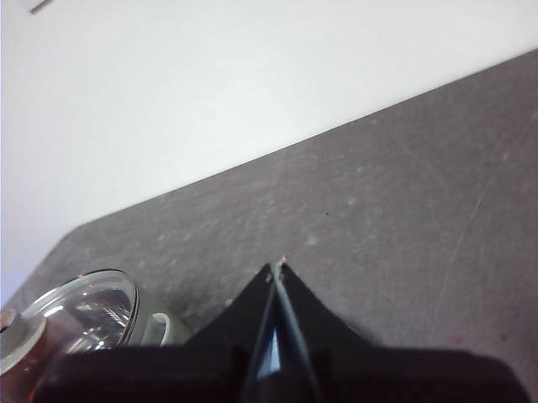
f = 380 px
**gripper has to go left to reach the steamer at column 85, row 315? Return JSON.**
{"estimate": true}

**Along the approach axis only, how far from the fingertips to the steamer at column 85, row 315 (centimeters)? Roughly is fine. Return JSON.**
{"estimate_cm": 27}

**How far vertically does the steamer at column 85, row 315 sit from the gripper's forward line, in the gripper's own frame (centimeters)? Roughly is fine. Return JSON. Use signs: + is up.**
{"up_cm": -23}

